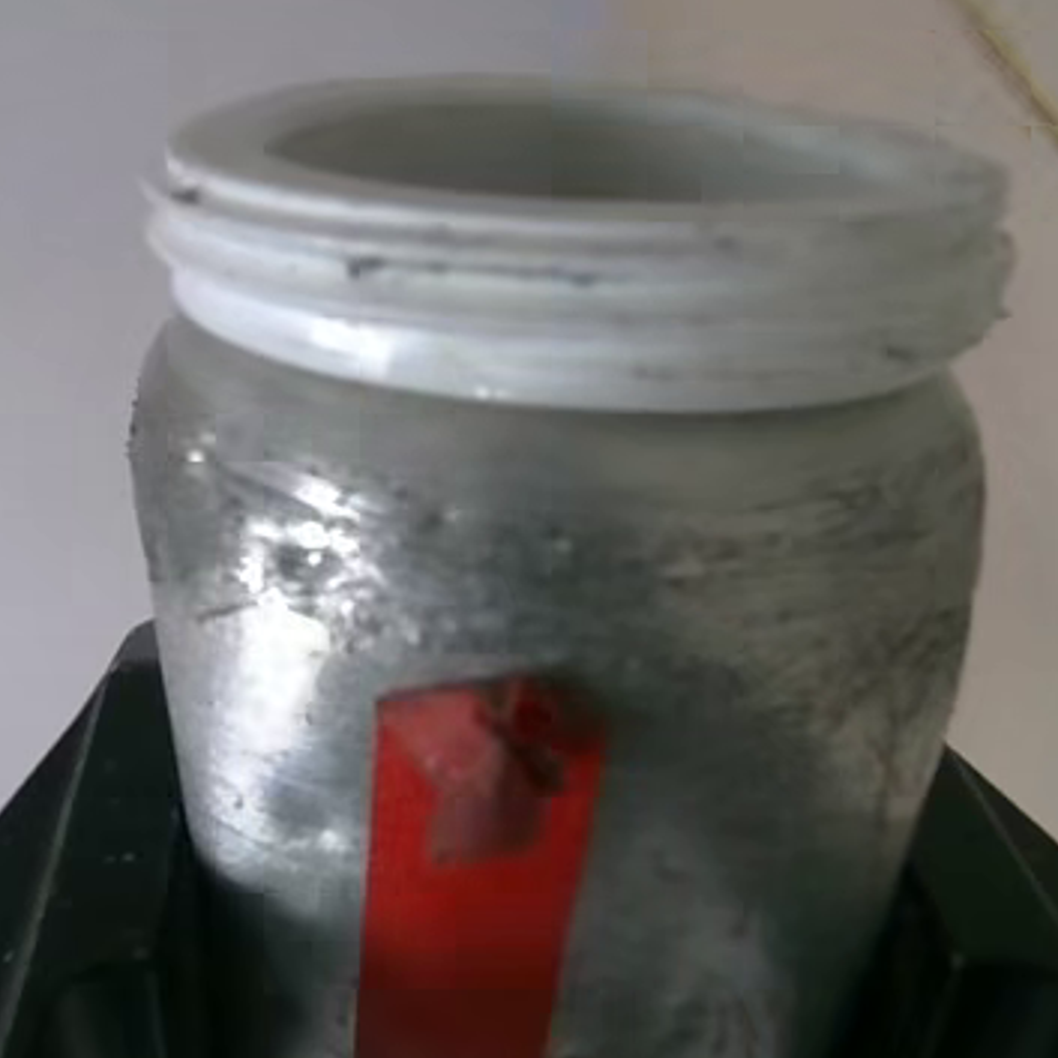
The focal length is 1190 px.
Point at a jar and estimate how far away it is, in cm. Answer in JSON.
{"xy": [555, 424], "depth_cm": 5.3}
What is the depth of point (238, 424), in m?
0.057
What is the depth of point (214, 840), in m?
0.063
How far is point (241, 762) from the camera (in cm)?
6.0
